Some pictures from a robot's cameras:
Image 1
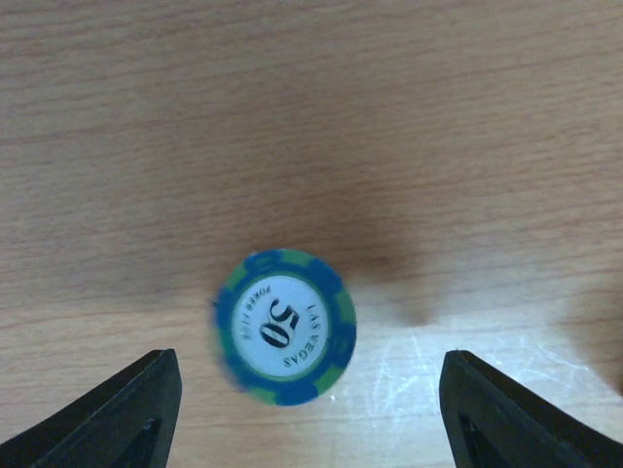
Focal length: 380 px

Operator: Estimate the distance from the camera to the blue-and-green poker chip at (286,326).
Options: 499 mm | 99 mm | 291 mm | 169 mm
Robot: 99 mm
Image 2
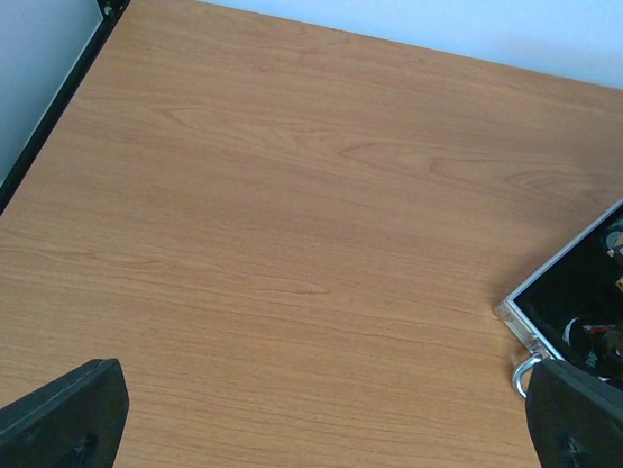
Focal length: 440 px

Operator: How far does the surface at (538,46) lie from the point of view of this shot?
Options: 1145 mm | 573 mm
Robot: 573 mm
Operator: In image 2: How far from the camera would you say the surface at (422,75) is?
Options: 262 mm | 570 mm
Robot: 570 mm
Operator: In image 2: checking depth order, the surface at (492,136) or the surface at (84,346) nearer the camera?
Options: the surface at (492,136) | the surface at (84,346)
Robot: the surface at (84,346)
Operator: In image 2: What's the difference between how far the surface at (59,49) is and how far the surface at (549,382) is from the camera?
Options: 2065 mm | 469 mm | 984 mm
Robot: 469 mm
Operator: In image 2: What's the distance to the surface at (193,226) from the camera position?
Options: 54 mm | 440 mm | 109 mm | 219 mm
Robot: 440 mm
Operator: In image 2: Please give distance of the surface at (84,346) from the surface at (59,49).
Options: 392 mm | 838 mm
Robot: 392 mm
